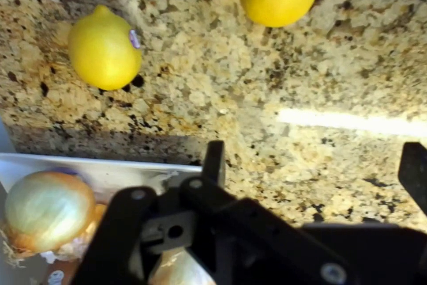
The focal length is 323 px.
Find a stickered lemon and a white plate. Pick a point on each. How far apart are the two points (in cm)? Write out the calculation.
Stickered lemon: at (105, 50), depth: about 25.8 cm
White plate: at (115, 168), depth: about 37.4 cm
Offset across the image: about 11.6 cm
Depth offset = 37.4 - 25.8 = 11.6 cm
Total distance = sqrt(offset across the image^2 + depth offset^2) = sqrt(11.6^2 + 11.6^2) = 16.4 cm
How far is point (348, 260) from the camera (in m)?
0.083
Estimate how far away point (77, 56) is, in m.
0.260
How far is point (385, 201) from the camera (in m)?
0.363
